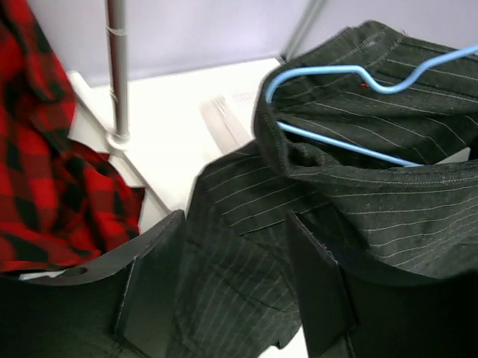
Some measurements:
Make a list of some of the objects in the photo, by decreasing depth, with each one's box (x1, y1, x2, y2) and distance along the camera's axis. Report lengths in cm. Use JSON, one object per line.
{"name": "metal pole", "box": [281, 0, 326, 62], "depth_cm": 83.3}
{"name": "red plaid shirt", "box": [0, 0, 144, 272], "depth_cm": 43.7}
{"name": "metal pole", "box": [106, 0, 130, 144], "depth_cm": 35.1}

